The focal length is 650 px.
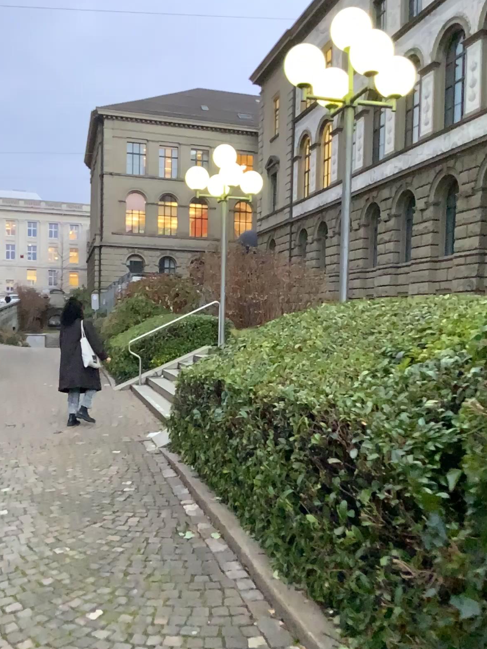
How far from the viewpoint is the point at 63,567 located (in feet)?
12.3

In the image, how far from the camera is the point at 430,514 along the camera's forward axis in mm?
2385

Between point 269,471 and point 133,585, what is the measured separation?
0.95 m

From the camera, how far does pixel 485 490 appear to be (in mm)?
2162

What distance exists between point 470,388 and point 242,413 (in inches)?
73.4

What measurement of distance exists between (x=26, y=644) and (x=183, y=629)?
690mm

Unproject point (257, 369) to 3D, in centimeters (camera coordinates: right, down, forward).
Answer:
(10, 34, 484)

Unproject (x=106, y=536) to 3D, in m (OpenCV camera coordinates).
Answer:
(-0.89, 1.38, 4.26)

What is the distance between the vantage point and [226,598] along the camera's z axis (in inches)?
131

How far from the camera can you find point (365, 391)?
10.8ft

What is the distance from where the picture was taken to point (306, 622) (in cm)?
296

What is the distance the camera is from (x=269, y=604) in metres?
3.22

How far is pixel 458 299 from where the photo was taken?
4.16m

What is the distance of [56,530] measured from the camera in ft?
14.4

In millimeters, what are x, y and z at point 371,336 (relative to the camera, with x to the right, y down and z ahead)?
(840, 77, 4261)

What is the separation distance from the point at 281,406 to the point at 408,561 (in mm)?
1543
